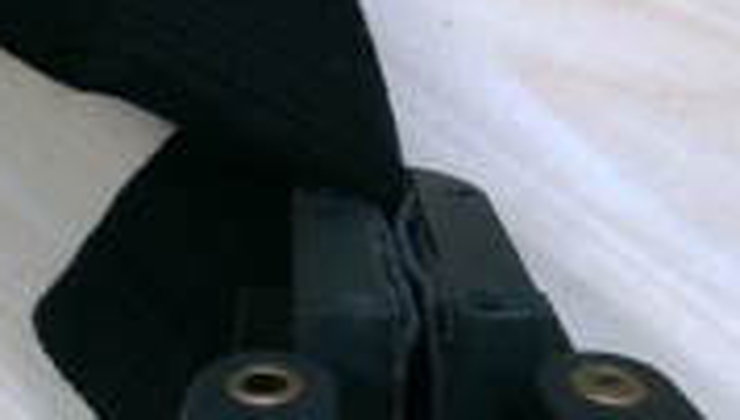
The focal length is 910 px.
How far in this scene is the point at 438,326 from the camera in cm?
8.4

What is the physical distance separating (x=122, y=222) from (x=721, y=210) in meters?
0.104

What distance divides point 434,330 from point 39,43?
7.6 cm

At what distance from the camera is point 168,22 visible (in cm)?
11.7

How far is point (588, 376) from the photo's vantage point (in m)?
0.075

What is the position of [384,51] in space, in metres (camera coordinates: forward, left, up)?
(0.173, -0.002, 0.030)

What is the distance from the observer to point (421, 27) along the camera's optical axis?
0.573 feet

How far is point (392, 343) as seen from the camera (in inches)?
3.15

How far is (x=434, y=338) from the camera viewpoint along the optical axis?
0.084 metres

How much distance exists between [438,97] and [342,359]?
0.097 meters

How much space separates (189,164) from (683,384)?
0.089 meters

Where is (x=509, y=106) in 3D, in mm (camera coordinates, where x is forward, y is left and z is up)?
(168, -25, 19)

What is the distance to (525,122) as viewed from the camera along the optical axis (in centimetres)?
16.7

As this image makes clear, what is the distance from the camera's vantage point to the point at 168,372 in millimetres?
128

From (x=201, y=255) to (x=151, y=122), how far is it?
4.3 centimetres

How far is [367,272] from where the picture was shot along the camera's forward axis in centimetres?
8.5

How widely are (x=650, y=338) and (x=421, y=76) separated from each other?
6.1cm

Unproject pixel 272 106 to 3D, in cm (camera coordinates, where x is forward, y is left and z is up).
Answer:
(11.1, 1.2, 1.3)
